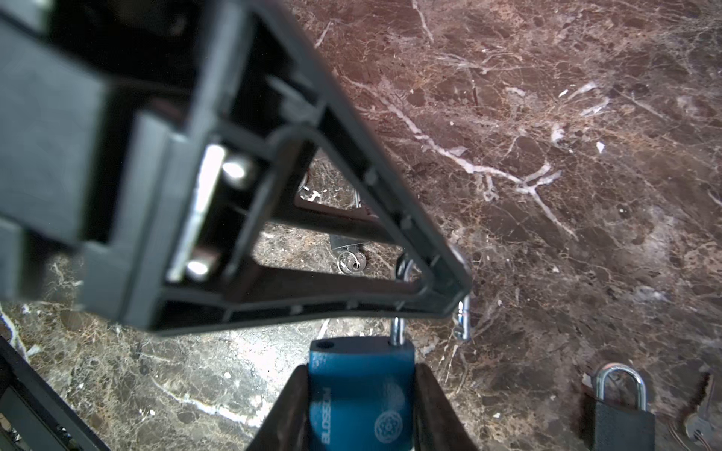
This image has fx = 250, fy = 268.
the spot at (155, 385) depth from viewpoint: 0.214 m
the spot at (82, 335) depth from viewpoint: 0.235 m
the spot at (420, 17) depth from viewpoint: 0.242 m
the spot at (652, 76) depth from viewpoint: 0.196 m
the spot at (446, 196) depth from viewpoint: 0.204 m
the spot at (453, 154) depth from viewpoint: 0.210 m
